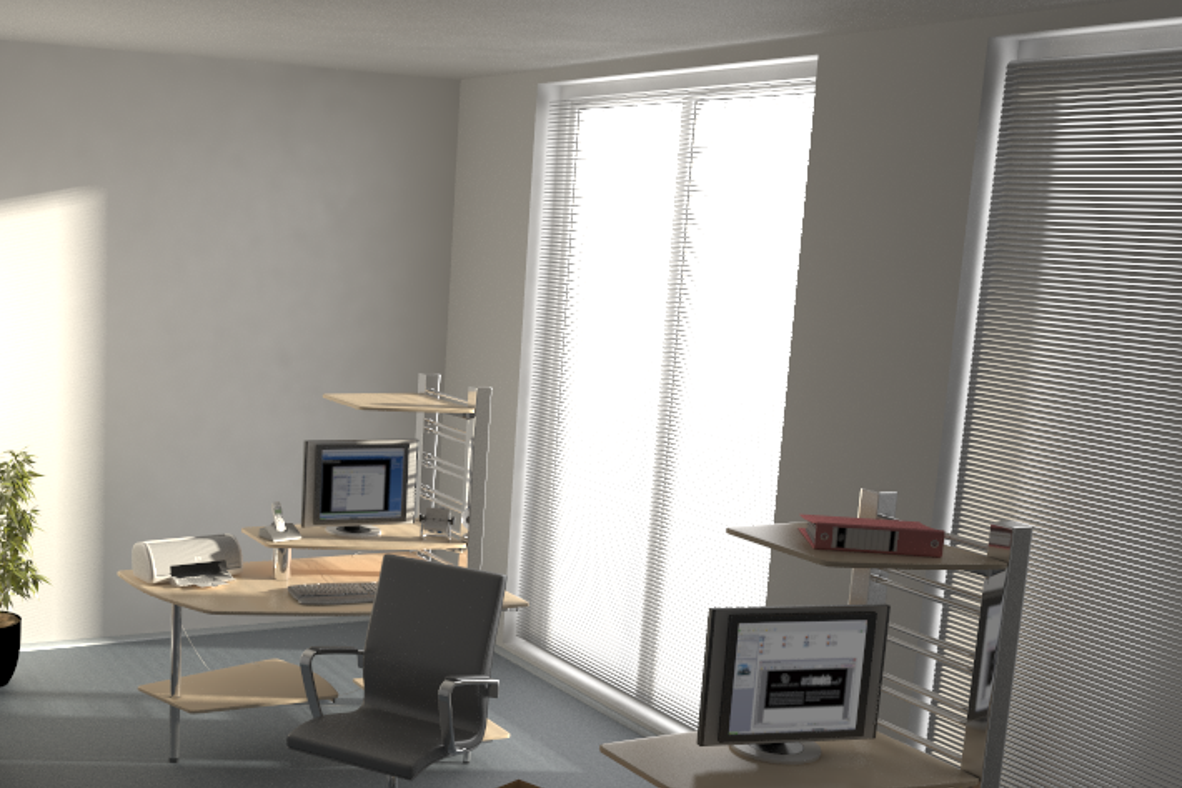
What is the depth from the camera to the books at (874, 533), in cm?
392.8
